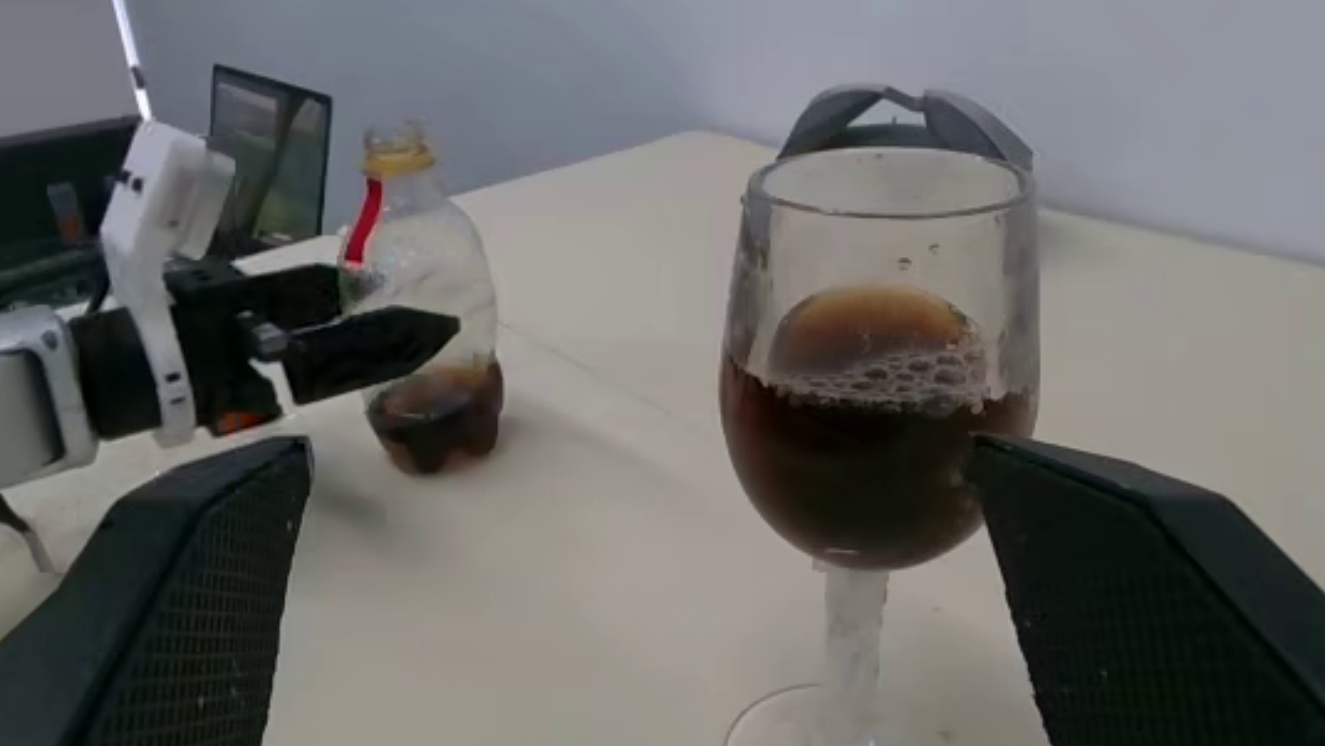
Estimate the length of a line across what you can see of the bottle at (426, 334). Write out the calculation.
Real size ≈ 14.8 cm
Endpoints: (384, 132), (454, 467)
Apparent size = √((454 - 384)² + (467 - 132)²) = 342 px
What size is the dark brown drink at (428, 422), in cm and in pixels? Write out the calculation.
Real size ≈ 5.7 cm
Endpoints: (377, 435), (502, 404)
Apparent size = √((502 - 377)² + (435 - 404)²) = 129 px
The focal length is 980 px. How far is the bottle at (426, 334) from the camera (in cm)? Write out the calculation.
Depth = focal length · real size / apparent size = 980 · 14.8 / 342 = 42.4 cm
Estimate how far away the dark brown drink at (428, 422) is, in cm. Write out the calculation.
Depth = focal length · real size / apparent size = 980 · 5.7 / 129 = 43.3 cm
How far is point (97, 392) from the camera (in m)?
0.346
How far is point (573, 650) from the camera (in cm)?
33.2
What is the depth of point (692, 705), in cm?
30.6
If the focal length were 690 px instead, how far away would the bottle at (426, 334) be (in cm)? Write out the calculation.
Depth = focal length · real size / apparent size = 690 · 14.8 / 342 = 29.9 cm
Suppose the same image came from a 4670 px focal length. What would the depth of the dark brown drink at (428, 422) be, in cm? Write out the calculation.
Depth = focal length · real size / apparent size = 4670 · 5.7 / 129 = 206.3 cm
